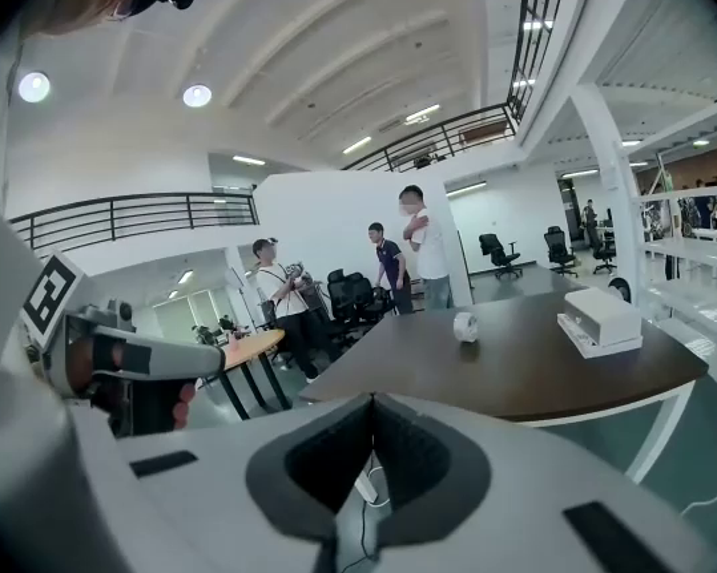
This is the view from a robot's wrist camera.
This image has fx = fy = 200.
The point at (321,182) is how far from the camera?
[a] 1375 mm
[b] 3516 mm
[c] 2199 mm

[b] 3516 mm

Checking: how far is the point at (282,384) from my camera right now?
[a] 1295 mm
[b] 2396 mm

[b] 2396 mm

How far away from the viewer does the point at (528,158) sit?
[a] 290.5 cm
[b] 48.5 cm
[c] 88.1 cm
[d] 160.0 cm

[a] 290.5 cm

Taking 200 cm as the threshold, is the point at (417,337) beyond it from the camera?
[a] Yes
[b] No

[b] No

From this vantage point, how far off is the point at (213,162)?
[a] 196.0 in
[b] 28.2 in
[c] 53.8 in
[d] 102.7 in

[a] 196.0 in

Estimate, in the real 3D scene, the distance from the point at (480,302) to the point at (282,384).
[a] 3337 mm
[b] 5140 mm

[a] 3337 mm

